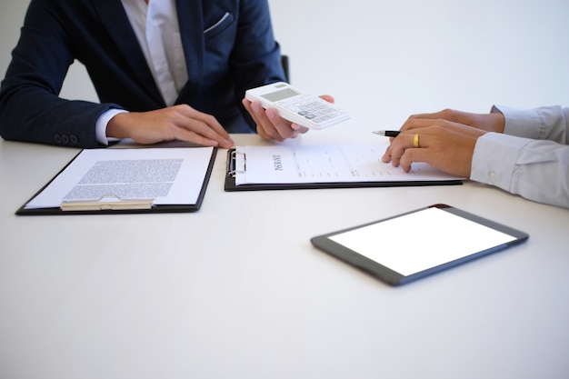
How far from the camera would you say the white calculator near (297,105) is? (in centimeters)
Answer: The depth is 110.2 centimeters.
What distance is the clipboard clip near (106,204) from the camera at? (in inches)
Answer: The camera is 35.9 inches from the clipboard clip near (106,204).
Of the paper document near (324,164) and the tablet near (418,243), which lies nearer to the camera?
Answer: The tablet is closer to the camera.
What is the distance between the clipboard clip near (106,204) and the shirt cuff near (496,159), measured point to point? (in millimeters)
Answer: About 473 millimeters apart.
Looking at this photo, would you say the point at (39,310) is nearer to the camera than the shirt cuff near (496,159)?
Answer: yep
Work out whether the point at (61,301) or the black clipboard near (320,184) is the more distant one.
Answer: The black clipboard near (320,184) is the more distant one.
